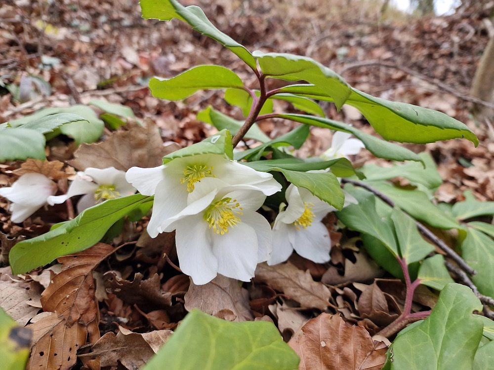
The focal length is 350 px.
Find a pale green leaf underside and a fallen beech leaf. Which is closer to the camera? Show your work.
Pale green leaf underside: at (71, 234), depth ≈ 18.4 cm
Fallen beech leaf: at (125, 149), depth ≈ 25.6 cm
Compare the depths: 18.4 < 25.6
Closer: pale green leaf underside
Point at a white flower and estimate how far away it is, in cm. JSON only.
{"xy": [188, 179], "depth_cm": 18.8}
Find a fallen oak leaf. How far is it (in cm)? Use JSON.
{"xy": [294, 284], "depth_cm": 22.8}
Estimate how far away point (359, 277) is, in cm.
24.7
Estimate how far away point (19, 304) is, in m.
0.19
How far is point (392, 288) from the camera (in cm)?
24.4
